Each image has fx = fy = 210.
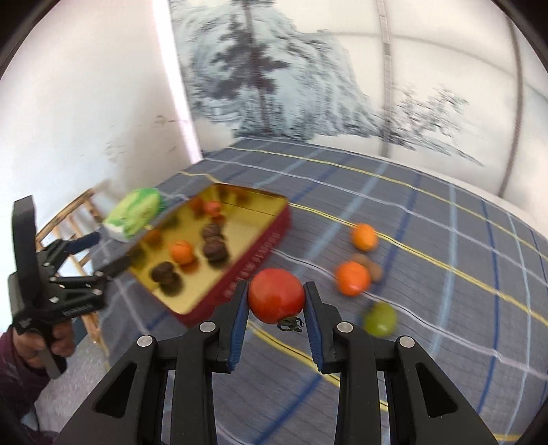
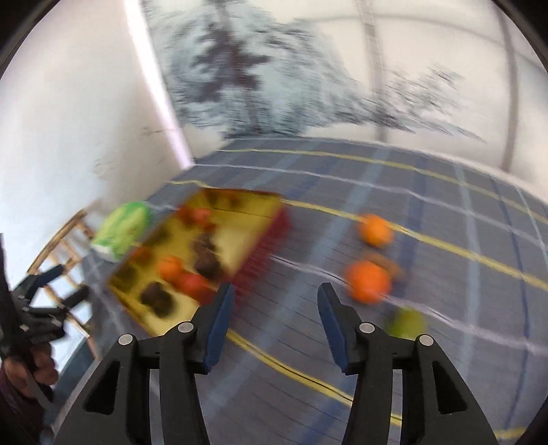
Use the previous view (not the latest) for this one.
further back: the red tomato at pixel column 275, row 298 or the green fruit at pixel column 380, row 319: the green fruit
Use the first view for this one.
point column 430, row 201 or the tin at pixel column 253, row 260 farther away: point column 430, row 201
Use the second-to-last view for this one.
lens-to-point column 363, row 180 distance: 45.2 cm
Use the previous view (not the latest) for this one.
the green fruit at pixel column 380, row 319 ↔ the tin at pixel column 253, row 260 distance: 16.8 cm
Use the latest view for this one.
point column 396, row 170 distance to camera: 37.9 cm
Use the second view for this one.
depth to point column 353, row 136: 65.9 cm
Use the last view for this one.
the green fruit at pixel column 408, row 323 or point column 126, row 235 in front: the green fruit at pixel column 408, row 323
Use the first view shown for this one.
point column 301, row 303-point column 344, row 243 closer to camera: point column 301, row 303
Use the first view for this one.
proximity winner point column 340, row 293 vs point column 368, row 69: point column 340, row 293
